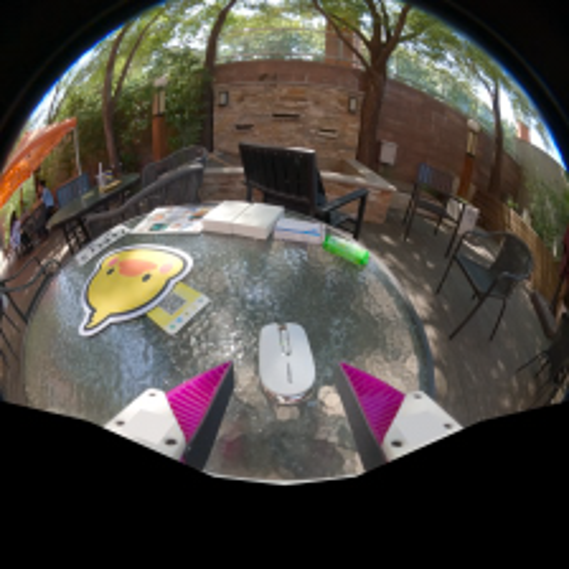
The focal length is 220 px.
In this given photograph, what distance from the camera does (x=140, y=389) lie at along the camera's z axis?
7.46 inches

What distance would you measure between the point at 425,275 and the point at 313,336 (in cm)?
185.8

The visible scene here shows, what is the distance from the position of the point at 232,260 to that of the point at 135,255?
21.7 cm

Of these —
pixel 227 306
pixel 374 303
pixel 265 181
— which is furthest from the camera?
pixel 265 181

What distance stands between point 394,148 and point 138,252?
455.2cm

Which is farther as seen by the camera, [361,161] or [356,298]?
[361,161]

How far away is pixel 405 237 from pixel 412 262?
1.443 feet

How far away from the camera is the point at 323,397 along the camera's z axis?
211 mm

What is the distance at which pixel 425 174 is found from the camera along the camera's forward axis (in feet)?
6.296

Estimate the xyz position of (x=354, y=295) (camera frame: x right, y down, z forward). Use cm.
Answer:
(10.8, 1.9, 33.4)

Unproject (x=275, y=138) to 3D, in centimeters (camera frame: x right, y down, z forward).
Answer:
(-16.2, -255.8, 330.8)

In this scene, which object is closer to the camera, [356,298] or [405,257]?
[356,298]

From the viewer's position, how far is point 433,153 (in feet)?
10.622

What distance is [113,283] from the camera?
31.4 cm

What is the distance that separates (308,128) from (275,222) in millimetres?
3738

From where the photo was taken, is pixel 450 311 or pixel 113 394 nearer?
pixel 113 394

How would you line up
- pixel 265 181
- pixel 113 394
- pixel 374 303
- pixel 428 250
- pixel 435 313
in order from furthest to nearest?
pixel 428 250
pixel 435 313
pixel 265 181
pixel 374 303
pixel 113 394

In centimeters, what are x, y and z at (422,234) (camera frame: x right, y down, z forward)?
(170.5, -60.3, 231.5)

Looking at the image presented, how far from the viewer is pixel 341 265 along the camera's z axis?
0.392 meters

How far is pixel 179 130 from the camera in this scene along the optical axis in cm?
262.8

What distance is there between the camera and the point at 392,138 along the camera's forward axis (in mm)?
3250

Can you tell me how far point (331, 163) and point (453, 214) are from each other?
231.0 cm

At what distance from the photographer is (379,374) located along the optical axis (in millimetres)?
232
